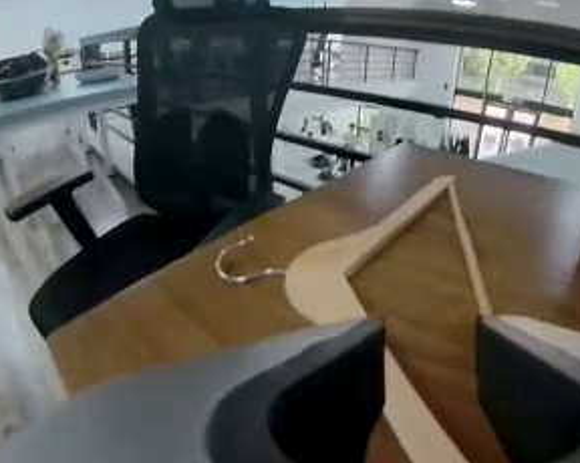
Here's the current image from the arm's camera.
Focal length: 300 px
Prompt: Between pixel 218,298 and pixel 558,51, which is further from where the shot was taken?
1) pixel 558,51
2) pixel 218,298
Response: 1

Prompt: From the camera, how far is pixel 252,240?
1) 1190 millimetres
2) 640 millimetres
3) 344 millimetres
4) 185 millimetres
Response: 3

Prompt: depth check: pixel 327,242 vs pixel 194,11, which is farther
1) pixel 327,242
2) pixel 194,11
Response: 2

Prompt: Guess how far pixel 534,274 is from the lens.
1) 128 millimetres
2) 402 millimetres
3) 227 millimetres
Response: 3

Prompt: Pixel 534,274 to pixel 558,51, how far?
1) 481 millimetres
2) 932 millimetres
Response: 1

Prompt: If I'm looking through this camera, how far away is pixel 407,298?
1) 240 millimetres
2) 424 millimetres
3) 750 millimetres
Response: 1

